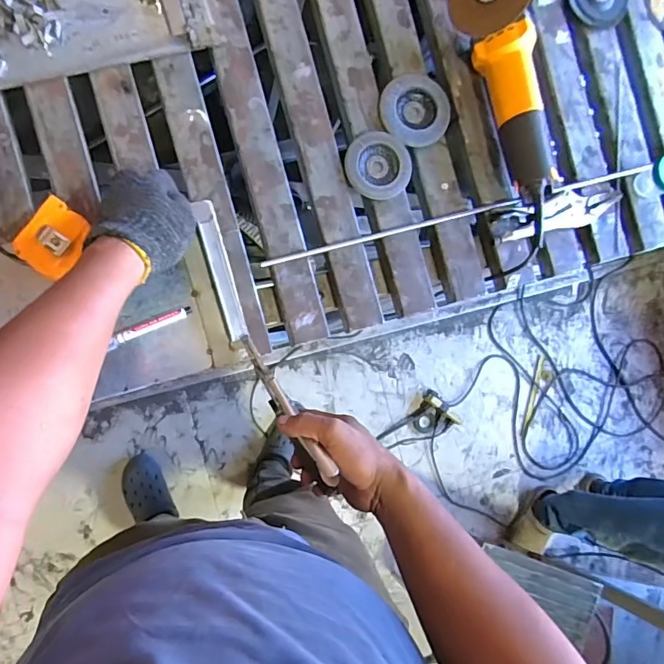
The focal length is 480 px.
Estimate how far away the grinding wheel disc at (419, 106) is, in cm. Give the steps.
Edges: (414, 73), (414, 148)
True size ≈ 9.9 cm
Apparent size = 148 - 73 = 75 px
Distance from the camera = focal length · true size / apparent size = 480 · 9.9 / 75 = 63.4 cm
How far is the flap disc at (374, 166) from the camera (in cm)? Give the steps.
Edges: (378, 131), (378, 201)
True size ≈ 9.1 cm
Apparent size = 201 - 131 = 70 px
Distance from the camera = focal length · true size / apparent size = 480 · 9.1 / 70 = 62.4 cm
